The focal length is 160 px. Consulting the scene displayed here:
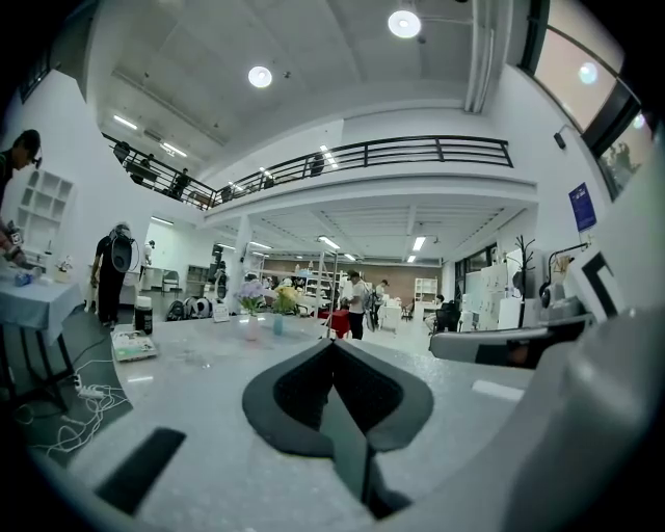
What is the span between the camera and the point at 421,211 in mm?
2900

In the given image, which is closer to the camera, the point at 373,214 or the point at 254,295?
the point at 254,295

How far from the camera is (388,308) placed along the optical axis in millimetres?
4586

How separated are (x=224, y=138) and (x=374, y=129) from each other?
5.73 metres

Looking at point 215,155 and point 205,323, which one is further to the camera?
point 215,155

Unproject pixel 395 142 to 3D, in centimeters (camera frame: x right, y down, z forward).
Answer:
(113.5, -216.0, 234.3)

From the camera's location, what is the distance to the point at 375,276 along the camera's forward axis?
717.7 centimetres

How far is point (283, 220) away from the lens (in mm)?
4211

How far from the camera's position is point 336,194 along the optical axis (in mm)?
2419

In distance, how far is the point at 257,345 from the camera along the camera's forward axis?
657mm

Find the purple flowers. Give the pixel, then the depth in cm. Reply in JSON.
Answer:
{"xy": [250, 300], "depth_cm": 69.1}

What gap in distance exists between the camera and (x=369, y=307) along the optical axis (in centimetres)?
314.2

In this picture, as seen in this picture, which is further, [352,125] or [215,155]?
[215,155]

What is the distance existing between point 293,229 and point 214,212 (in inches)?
97.20

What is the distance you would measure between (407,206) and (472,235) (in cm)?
244.4

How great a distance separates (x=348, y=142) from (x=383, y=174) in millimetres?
1616

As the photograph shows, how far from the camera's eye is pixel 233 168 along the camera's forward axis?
16.538ft

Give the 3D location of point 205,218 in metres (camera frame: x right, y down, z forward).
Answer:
(-4.185, -1.407, 4.231)
